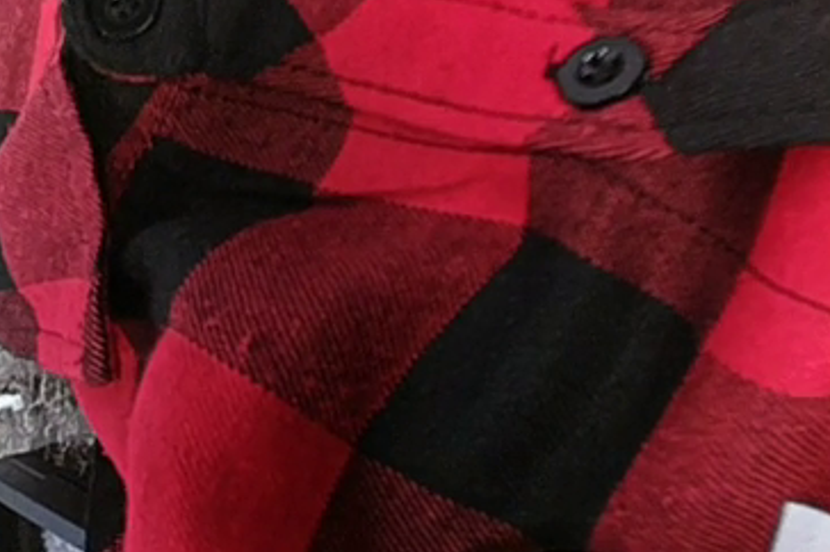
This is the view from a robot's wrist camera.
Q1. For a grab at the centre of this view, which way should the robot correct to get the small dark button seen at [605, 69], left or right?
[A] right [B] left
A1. [A] right

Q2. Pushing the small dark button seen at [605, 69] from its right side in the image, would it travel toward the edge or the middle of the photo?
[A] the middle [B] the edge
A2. [A] the middle

